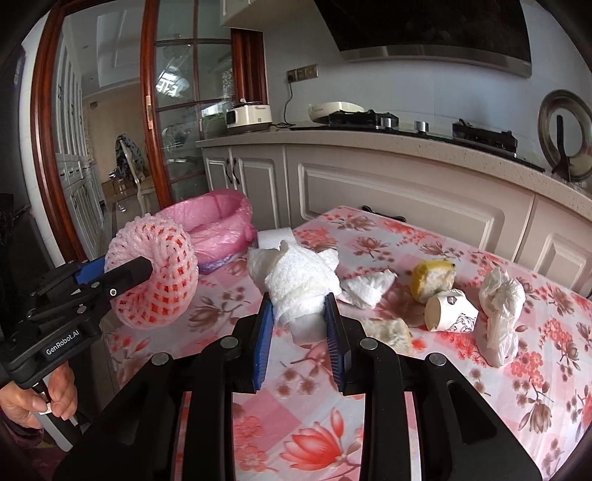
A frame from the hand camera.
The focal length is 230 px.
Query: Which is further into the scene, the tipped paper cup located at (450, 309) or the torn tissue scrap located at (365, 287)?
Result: I think the torn tissue scrap.
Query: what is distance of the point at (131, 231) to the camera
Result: It's about 14.3 cm away.
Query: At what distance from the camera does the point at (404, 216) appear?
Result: The depth is 53.0 cm.
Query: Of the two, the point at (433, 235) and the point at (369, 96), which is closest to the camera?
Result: That's the point at (433, 235).
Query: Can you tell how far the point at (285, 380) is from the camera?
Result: Approximately 21.1 cm.
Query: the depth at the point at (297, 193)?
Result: The camera is 78.4 cm from the point at (297, 193).
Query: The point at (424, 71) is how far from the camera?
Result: The depth is 68.0 cm.
